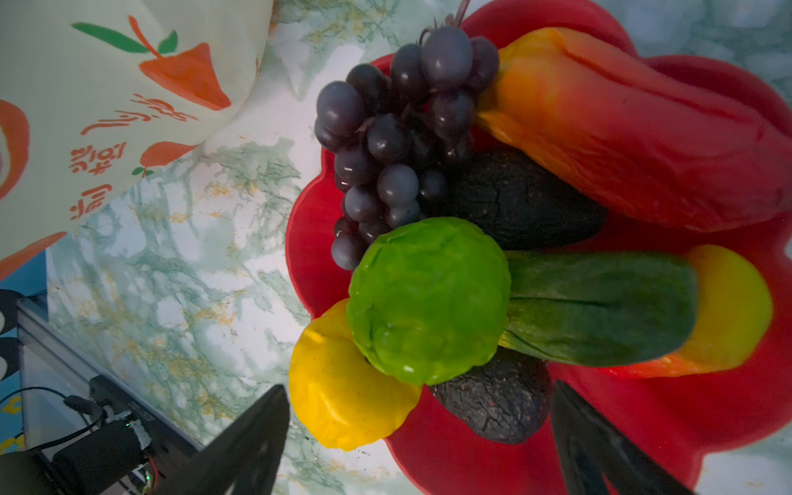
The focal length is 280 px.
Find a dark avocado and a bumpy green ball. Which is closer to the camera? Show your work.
Dark avocado: pixel (499, 397), depth: about 14.3 cm
Bumpy green ball: pixel (430, 279), depth: about 9.7 cm
Compare the depths: 9.7 < 14.3
Closer: bumpy green ball
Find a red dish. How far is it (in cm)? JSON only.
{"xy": [689, 416], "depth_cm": 13.0}
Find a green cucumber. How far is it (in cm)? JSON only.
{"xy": [598, 308], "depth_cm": 10.6}
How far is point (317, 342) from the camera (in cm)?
13.6
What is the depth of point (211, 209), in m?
0.271
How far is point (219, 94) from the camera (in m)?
0.179
